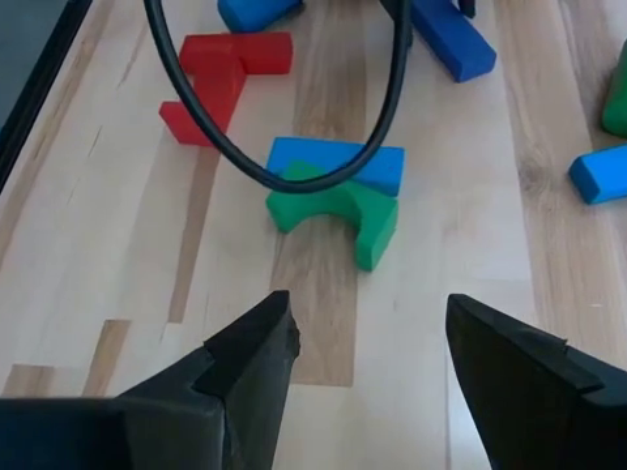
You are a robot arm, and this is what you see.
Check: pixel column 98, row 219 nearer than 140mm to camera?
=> nope
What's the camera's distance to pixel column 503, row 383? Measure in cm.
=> 7cm, roughly.
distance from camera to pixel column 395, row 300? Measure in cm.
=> Roughly 21cm from the viewpoint.
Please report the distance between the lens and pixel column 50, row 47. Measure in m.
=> Somewhere near 0.34m.
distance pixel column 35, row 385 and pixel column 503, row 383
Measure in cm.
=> ~23cm
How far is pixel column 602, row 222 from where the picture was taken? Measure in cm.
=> 21cm or so.
